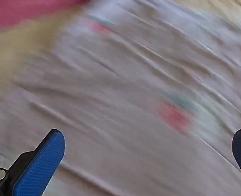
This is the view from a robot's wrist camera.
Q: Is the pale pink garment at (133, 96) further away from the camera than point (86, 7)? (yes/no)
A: no
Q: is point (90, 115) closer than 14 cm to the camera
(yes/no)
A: no
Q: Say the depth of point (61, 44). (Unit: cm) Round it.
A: Depth: 45 cm.
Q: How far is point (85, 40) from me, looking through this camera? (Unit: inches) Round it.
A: Roughly 18 in from the viewpoint.
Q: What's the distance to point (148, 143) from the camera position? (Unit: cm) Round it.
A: Maybe 30 cm.
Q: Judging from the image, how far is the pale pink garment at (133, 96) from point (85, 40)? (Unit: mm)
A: roughly 197 mm
